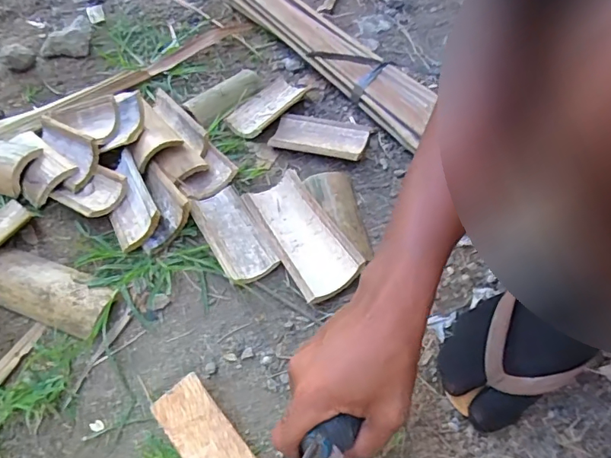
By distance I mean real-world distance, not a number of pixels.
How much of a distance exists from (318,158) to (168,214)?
22.1 cm

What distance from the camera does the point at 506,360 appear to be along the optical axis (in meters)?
0.47

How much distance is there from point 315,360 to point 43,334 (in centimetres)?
34.9

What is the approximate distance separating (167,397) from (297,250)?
8.58 inches

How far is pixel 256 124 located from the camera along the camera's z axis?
2.273 ft

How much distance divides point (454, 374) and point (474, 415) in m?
0.04

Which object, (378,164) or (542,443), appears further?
(378,164)

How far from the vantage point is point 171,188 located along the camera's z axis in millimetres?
563

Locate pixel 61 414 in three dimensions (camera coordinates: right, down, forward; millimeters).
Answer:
(-246, 186, 459)

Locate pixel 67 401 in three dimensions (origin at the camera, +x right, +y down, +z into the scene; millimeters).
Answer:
(-242, 175, 464)

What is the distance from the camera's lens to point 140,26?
829 mm

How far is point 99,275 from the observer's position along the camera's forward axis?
1.739ft

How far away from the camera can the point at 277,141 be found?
655mm

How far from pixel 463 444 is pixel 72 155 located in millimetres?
563

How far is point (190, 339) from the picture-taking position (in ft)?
1.66

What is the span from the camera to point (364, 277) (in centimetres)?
35.4

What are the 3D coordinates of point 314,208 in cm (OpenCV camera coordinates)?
(1.0, -2.4, 56.9)

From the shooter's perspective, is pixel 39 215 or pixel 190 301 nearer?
pixel 190 301

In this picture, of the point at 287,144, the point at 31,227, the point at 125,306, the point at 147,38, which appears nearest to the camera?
the point at 125,306

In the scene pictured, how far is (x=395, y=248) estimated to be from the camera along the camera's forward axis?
342 millimetres

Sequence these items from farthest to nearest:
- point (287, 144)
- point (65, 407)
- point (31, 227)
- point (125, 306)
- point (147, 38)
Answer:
1. point (147, 38)
2. point (287, 144)
3. point (31, 227)
4. point (125, 306)
5. point (65, 407)

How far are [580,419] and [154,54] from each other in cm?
77.9

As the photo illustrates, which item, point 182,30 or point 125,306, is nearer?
point 125,306
